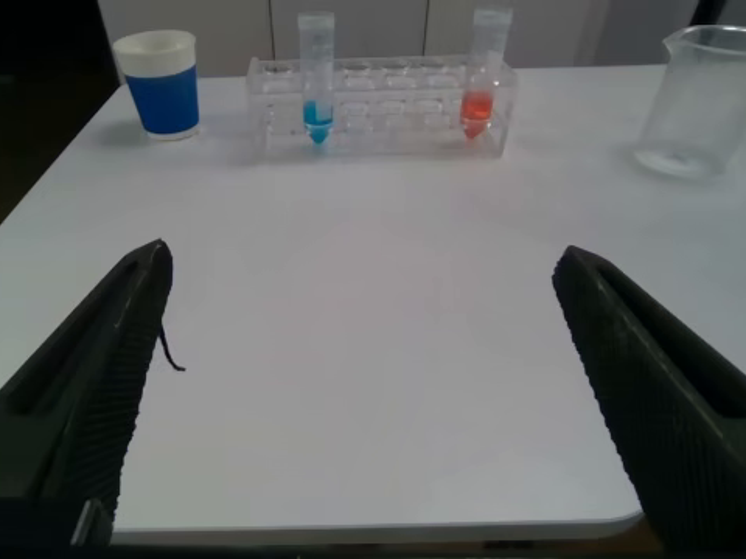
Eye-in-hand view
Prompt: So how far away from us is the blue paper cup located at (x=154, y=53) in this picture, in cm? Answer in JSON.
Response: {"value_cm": 45.5}

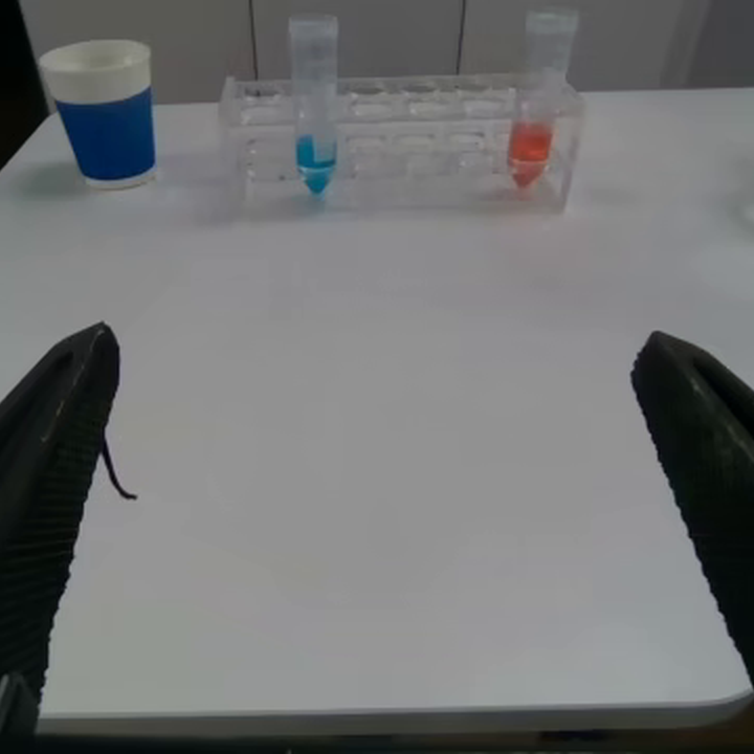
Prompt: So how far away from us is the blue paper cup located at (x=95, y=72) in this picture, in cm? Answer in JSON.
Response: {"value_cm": 45.6}

